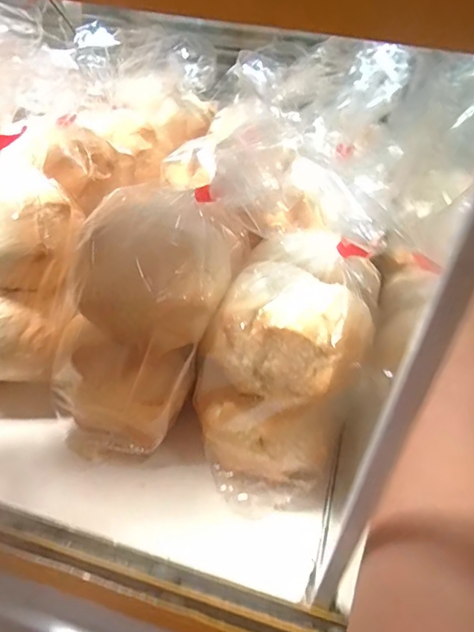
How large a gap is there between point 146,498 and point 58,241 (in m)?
0.154

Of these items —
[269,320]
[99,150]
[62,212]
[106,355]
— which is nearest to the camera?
[269,320]

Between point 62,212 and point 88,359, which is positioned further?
point 62,212

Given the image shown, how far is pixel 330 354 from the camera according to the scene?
225mm

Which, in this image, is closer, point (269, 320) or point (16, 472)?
point (269, 320)

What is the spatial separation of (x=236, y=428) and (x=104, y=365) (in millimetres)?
77

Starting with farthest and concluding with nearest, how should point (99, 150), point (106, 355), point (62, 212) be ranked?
point (99, 150)
point (62, 212)
point (106, 355)

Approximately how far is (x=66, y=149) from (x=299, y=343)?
8.47 inches

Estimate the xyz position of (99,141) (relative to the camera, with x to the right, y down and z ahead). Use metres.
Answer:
(-0.095, -0.121, 0.340)

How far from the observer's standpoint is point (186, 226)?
24.1 centimetres

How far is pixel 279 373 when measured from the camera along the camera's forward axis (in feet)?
0.751

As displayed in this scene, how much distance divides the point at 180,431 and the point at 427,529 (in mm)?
159

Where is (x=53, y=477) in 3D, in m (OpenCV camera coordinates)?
(-0.104, 0.091, 0.278)

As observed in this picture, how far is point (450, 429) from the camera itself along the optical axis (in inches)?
7.58

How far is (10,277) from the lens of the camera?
27.7 cm

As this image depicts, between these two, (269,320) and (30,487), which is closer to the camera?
(269,320)

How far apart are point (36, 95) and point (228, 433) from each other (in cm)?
23.8

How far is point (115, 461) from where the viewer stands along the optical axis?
286 millimetres

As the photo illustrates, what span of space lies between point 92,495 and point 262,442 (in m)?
0.099

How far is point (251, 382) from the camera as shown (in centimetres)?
24.3

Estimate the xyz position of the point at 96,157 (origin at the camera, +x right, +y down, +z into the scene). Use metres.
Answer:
(-0.094, -0.106, 0.330)

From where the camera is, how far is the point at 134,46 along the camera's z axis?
1.385ft

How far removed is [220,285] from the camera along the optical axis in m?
0.245
